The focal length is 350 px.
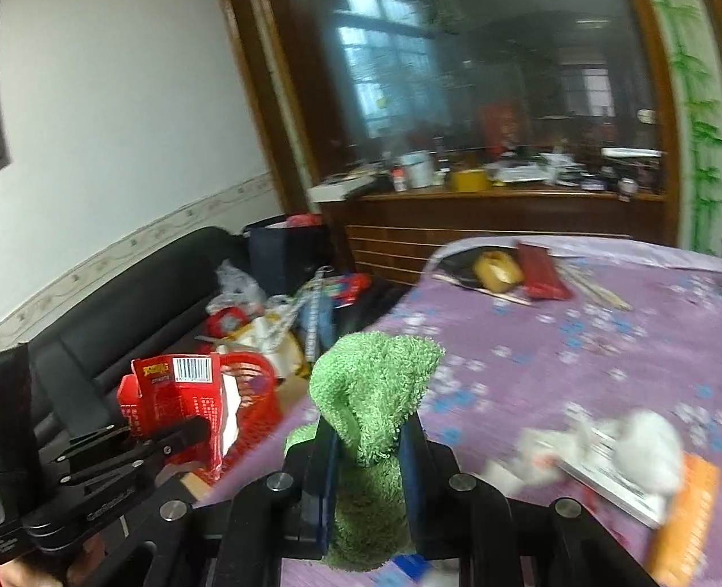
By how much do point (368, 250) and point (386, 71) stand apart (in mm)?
694

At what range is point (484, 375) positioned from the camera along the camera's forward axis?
39.7 centimetres

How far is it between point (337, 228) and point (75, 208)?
44.19 inches

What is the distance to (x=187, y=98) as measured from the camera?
1.33 metres

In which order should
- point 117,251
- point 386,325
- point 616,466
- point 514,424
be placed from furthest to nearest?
1. point 117,251
2. point 386,325
3. point 514,424
4. point 616,466

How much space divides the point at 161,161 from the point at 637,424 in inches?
67.36

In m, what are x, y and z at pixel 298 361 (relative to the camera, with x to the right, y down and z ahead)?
(-0.175, 0.188, 0.957)

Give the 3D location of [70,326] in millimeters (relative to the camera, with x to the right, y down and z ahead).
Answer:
(-1039, 89, 928)

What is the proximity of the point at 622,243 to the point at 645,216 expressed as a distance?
0.19m

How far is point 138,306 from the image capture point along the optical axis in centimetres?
109.7

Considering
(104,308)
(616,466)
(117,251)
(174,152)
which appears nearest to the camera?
(616,466)

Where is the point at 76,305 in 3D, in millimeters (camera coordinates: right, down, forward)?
(-1095, 18, 1018)

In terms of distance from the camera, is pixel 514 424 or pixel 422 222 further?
pixel 422 222

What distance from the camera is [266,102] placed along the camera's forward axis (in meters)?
1.37

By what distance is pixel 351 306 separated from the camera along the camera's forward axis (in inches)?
45.02

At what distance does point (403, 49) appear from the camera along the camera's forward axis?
3.272ft

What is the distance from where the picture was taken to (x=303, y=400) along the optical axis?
0.43 metres

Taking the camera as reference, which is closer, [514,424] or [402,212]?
[514,424]

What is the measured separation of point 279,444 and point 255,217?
4.958 ft

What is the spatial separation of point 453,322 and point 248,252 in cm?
105.6

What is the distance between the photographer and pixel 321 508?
72 mm

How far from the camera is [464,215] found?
0.96m

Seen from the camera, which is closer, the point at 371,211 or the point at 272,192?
the point at 371,211
